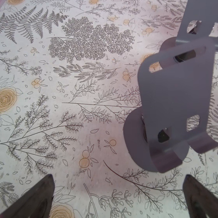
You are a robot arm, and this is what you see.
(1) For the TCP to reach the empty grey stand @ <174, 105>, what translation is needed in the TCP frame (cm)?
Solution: right: 4.3, then up: 4.3, then forward: 2.8
